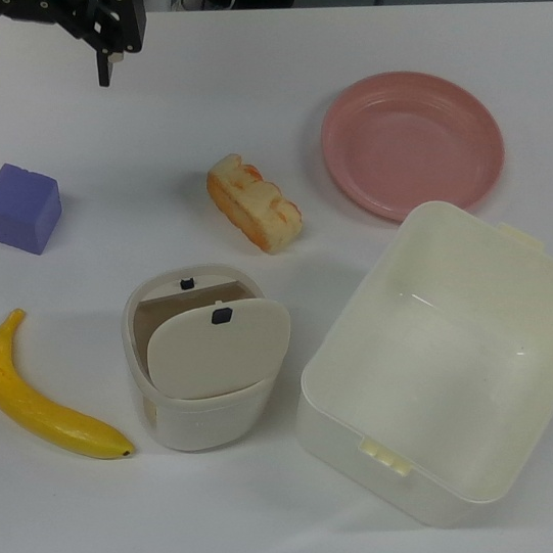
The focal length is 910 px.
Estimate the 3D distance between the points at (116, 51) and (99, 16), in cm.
2.6
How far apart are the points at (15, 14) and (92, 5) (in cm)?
5.3
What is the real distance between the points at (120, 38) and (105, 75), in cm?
4.8
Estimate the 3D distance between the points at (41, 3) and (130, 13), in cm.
5.9
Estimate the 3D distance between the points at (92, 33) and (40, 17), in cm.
3.7
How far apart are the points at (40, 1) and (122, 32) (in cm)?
5.9
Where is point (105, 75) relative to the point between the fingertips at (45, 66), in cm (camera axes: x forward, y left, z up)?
-1.7, -4.7, -1.1
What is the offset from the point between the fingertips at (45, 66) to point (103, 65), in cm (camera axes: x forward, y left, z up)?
-2.9, -4.7, -0.8
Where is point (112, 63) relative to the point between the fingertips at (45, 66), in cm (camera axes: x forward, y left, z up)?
-2.6, -5.3, -0.6
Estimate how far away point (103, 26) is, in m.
0.649
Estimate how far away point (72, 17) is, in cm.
61.4
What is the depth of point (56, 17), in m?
0.612
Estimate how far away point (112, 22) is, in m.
0.645
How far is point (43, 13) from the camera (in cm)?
60.6
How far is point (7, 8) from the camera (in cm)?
60.7
